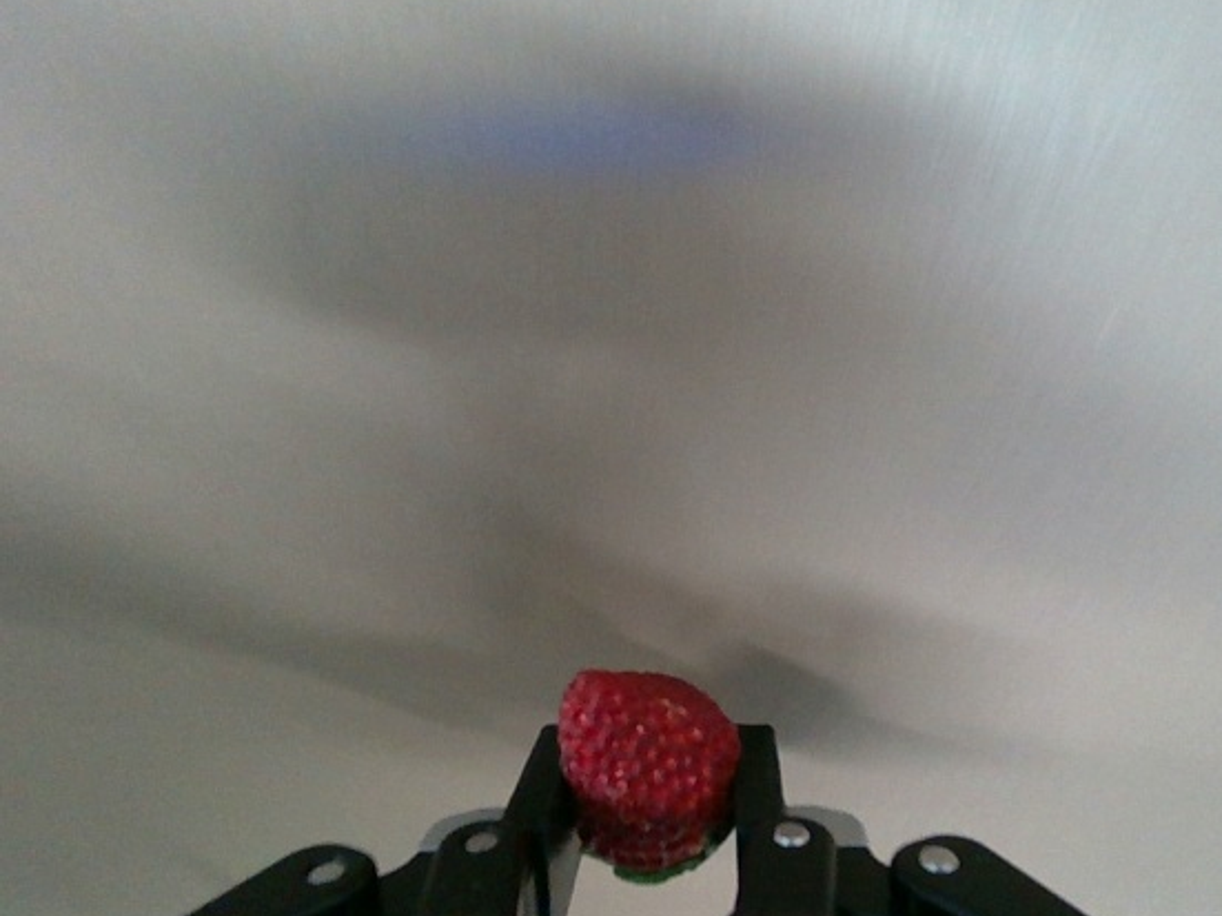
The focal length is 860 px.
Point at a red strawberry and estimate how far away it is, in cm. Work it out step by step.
Pixel: (648, 741)
Opposite edges: (649, 673), (649, 877)
Size in pixels = 877 - 673 = 204 px
True size ≈ 3.1 cm
Depth = focal length * true size / size in pixels = 860 * 3.1 / 204 = 13.1 cm
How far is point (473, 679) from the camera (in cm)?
16.0
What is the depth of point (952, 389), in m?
0.132
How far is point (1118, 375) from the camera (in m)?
0.130
